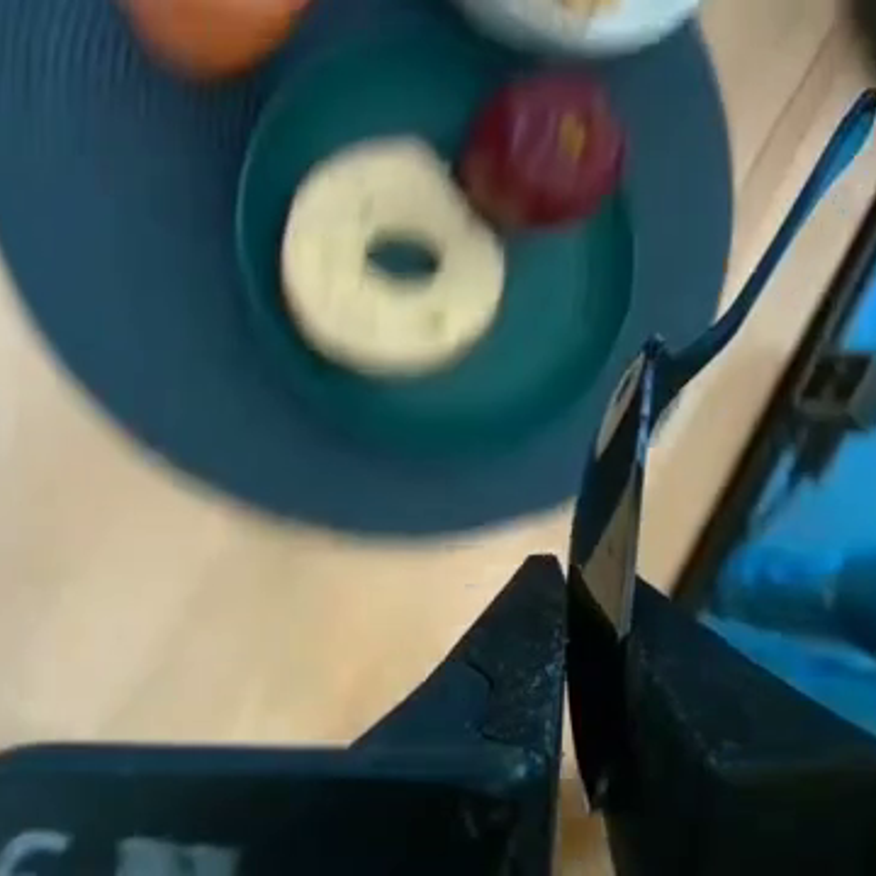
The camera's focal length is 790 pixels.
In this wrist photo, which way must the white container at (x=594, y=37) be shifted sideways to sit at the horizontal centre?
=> left
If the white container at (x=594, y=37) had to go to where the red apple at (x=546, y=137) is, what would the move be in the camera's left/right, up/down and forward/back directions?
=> left 2.4cm, down 5.7cm, back 3.1cm
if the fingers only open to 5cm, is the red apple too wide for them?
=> yes
